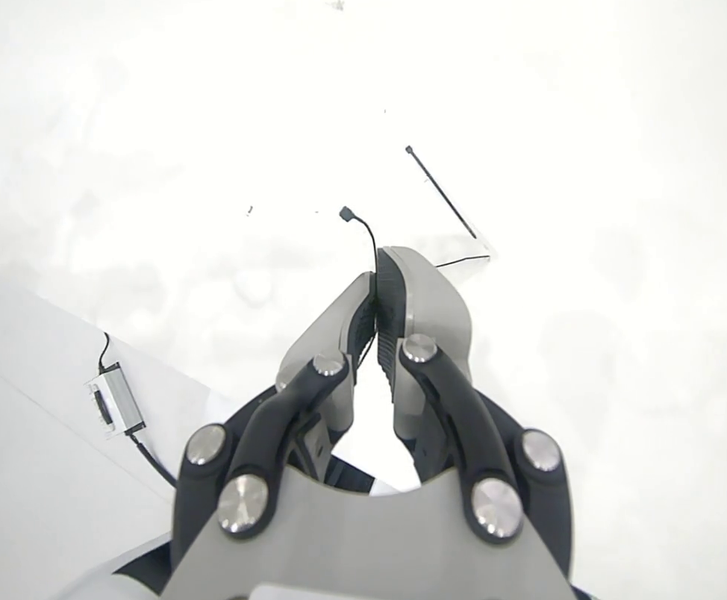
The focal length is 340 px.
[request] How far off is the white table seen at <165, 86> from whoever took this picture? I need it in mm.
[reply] 352 mm
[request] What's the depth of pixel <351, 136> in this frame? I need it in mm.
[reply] 296 mm
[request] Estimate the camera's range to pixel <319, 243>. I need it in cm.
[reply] 32.6 cm
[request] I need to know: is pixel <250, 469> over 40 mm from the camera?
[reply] Yes
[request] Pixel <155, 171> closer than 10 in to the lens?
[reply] No
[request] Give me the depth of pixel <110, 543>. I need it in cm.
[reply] 164.3 cm
